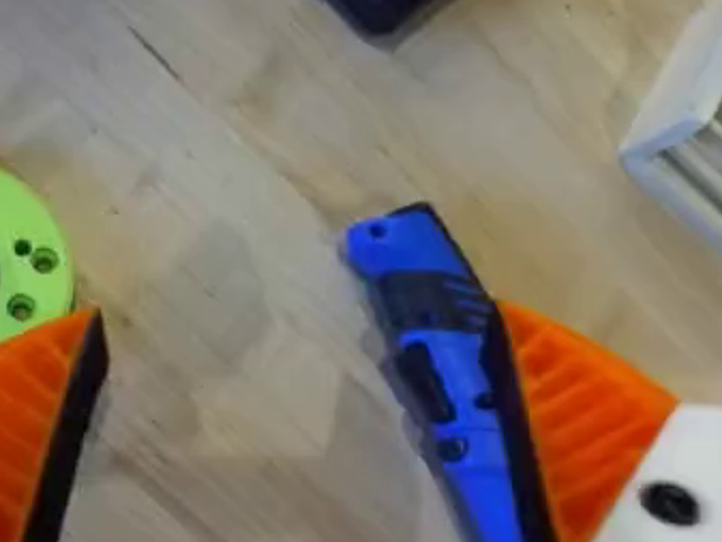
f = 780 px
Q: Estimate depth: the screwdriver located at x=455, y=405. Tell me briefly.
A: The screwdriver located at x=455, y=405 has a depth from the camera of 31.6 centimetres.
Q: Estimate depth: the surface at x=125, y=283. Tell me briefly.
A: The surface at x=125, y=283 has a depth from the camera of 30.5 centimetres.
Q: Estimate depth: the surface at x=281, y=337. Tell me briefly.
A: The surface at x=281, y=337 has a depth from the camera of 32.9 centimetres.
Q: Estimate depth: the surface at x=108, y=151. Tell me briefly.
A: The surface at x=108, y=151 has a depth from the camera of 31.3 centimetres.
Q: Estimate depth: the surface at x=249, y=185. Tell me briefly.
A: The surface at x=249, y=185 has a depth from the camera of 33.7 centimetres.
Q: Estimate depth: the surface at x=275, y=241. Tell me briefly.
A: The surface at x=275, y=241 has a depth from the camera of 33.6 centimetres.
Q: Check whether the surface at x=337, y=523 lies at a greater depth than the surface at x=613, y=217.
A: No.
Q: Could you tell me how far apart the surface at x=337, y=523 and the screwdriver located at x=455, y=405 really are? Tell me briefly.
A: Between the surface at x=337, y=523 and the screwdriver located at x=455, y=405, the distance is 6.9 centimetres.
